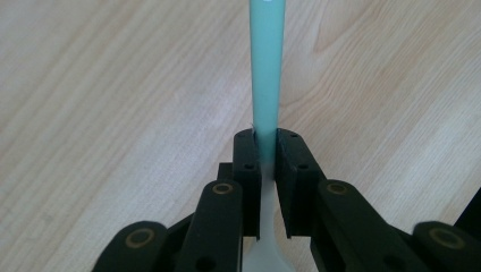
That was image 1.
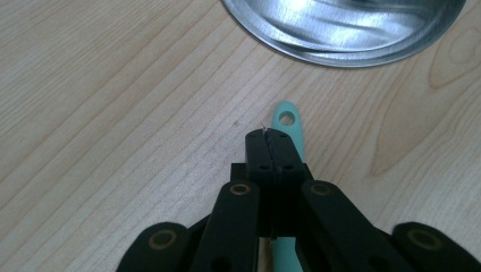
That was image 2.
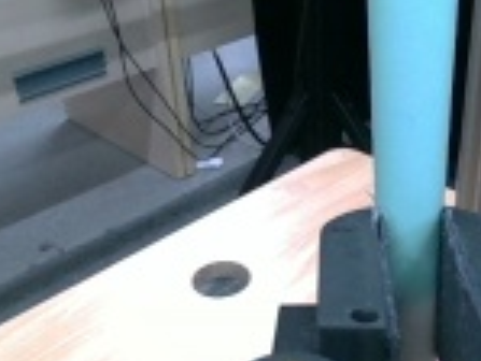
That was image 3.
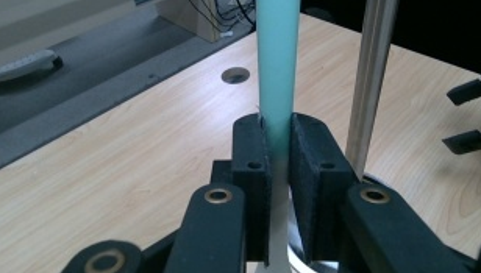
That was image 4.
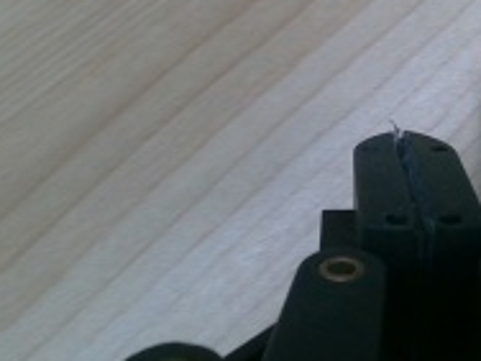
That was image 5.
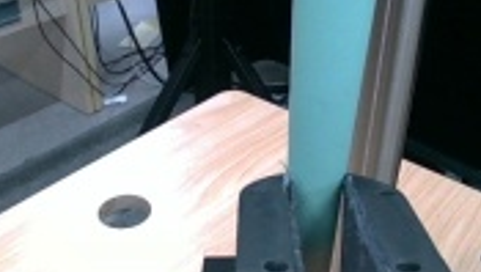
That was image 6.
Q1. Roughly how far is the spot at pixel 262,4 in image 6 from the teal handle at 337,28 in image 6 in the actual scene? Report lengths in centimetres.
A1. 153.8

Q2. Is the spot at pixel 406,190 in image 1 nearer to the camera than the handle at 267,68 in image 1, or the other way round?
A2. handle at 267,68 in image 1

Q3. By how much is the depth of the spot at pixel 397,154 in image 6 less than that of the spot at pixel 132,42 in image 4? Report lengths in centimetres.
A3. 175.4

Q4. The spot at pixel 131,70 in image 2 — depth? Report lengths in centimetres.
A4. 13.0

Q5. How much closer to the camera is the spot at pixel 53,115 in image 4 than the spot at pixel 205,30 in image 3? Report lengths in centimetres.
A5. 35.3

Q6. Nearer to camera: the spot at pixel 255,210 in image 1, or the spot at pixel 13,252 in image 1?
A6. spot at pixel 255,210 in image 1

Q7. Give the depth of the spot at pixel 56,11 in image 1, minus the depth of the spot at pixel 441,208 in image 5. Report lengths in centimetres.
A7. 8.4

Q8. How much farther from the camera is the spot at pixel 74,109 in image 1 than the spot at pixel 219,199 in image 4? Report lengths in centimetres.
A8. 8.5

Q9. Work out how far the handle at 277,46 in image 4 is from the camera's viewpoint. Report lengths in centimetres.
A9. 8.4

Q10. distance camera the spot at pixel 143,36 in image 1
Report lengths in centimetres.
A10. 16.0

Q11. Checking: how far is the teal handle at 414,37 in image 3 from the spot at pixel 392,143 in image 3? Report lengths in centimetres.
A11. 1.5

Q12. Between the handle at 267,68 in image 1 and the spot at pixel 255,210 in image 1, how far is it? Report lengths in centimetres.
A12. 4.7

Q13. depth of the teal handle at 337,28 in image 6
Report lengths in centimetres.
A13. 8.6

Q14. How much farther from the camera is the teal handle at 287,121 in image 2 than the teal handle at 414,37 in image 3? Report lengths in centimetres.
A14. 4.1

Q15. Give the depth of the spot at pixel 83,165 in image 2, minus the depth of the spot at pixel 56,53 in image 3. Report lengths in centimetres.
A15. -149.5

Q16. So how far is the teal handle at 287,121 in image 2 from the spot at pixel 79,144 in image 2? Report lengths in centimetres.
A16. 10.5

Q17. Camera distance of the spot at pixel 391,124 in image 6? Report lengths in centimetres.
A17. 18.6

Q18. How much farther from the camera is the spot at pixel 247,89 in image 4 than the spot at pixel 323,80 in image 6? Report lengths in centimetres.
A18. 45.7

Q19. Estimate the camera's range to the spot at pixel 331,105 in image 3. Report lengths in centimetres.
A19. 160.9

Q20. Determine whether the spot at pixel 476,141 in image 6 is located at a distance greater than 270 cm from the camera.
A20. Nope

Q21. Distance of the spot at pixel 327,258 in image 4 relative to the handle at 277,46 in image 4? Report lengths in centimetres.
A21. 5.4

